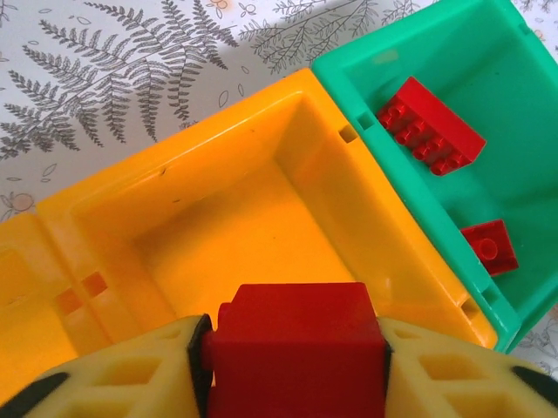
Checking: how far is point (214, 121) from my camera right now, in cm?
Point (214, 121) sits about 13.4 centimetres away.
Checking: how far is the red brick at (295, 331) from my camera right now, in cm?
The red brick at (295, 331) sits about 7.5 centimetres away.
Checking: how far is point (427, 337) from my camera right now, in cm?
Point (427, 337) sits about 7.6 centimetres away.
